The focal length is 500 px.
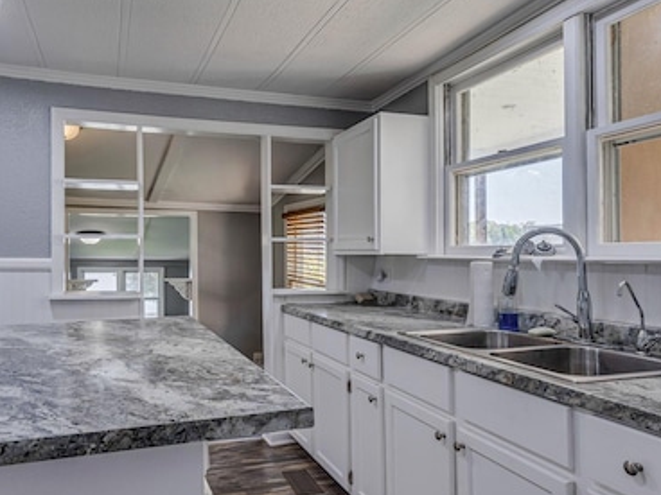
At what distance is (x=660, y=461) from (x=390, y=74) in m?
2.43

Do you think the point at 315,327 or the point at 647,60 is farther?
the point at 315,327

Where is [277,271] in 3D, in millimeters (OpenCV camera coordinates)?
(-500, 216, 4463)

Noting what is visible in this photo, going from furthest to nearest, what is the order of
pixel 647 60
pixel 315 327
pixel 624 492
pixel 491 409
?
pixel 315 327 > pixel 647 60 > pixel 491 409 > pixel 624 492

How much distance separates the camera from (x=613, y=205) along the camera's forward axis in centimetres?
206

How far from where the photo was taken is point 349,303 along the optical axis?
3.44m

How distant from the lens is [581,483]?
4.40 ft

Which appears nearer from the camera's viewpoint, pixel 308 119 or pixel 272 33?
pixel 272 33

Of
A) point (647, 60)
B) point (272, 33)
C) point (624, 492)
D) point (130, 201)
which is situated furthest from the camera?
point (130, 201)

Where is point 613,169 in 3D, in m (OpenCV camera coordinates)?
(1.06, -0.30, 2.06)

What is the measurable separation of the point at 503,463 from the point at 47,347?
55.6 inches

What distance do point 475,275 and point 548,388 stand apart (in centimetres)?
100

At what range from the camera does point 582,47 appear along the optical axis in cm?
208

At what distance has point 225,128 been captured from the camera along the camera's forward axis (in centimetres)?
320

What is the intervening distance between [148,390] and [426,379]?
1.16m

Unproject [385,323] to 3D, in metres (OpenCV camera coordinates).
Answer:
(0.25, 0.37, 2.48)

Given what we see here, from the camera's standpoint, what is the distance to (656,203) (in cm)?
192

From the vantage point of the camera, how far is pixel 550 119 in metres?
2.35

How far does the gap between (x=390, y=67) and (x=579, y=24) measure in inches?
42.3

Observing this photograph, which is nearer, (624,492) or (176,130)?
(624,492)

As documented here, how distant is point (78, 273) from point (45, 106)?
3.83m

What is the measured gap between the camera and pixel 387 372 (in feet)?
7.09

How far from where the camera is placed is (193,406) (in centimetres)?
89
